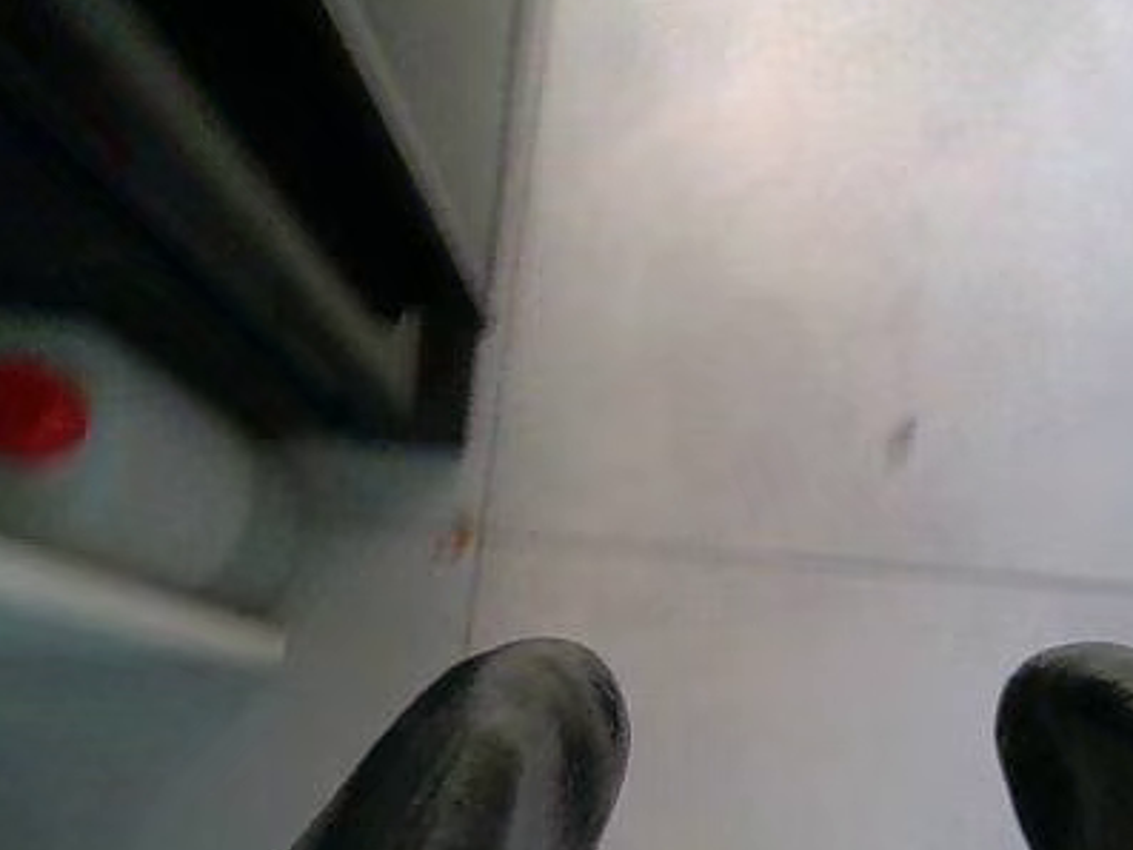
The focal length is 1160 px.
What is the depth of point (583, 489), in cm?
68.4
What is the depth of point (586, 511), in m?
0.683
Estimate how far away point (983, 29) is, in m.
0.729
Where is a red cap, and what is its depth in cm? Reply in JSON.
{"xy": [24, 412], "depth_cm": 46.0}
